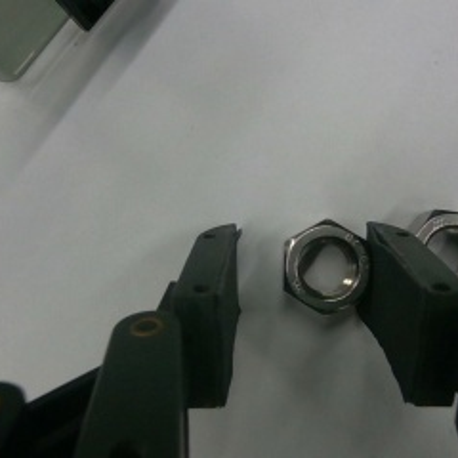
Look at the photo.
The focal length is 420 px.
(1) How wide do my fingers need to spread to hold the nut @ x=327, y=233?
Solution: around 1.8 cm
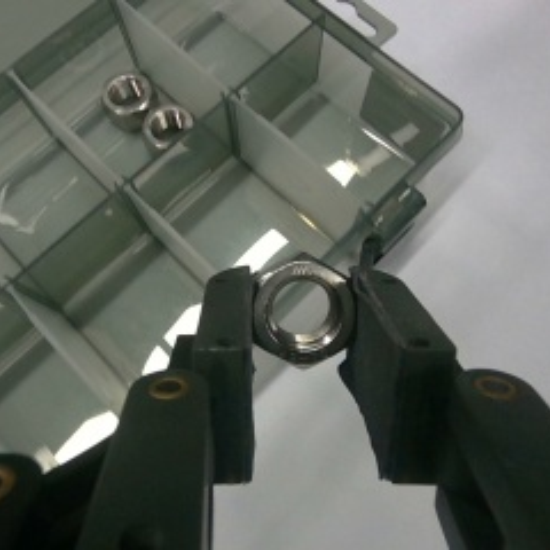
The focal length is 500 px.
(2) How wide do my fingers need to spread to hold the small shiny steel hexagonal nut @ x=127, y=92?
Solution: around 2.0 cm
